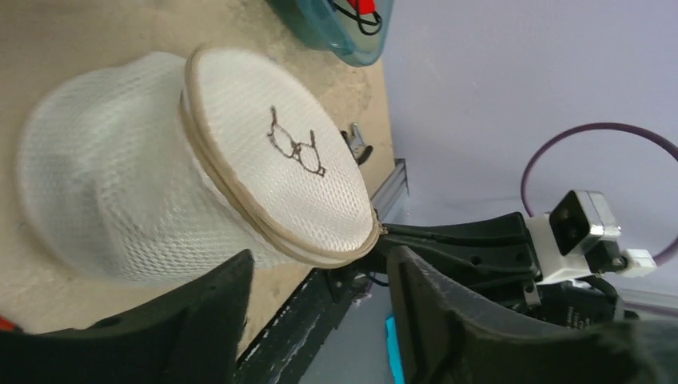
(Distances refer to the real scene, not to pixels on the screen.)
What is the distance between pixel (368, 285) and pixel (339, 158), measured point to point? The Euclidean distance from pixel (368, 285) to pixel (339, 158) measures 448mm.
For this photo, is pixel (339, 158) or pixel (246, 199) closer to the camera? Comparing pixel (339, 158) and pixel (246, 199), the smaller distance from the camera belongs to pixel (246, 199).
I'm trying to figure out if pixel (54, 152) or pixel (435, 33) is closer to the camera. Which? Of pixel (54, 152) and pixel (435, 33), the shallower in depth is pixel (54, 152).
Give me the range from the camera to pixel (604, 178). From the look of it, pixel (604, 178) is 639mm from the camera.
